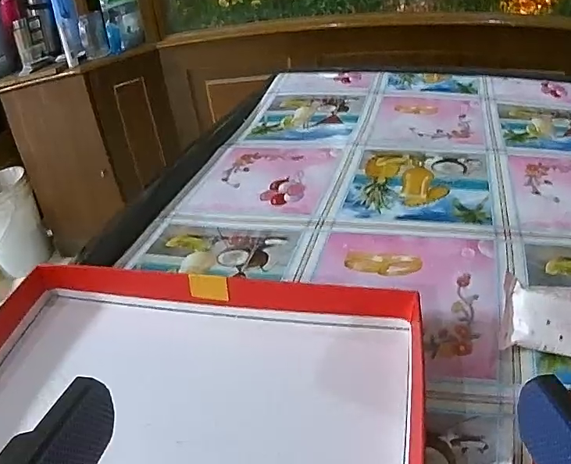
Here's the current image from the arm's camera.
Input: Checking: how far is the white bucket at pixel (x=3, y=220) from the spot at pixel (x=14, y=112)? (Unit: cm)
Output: 42.0
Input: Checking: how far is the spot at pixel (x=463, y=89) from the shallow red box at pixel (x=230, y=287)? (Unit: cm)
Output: 46.3
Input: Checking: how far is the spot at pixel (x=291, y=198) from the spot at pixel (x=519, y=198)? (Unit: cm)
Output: 19.7
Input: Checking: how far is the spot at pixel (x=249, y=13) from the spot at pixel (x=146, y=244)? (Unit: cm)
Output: 115.3
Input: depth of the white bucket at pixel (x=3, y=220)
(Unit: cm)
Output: 162.5
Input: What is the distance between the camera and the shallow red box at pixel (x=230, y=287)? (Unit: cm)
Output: 28.3
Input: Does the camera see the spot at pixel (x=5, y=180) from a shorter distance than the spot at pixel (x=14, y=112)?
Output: nope
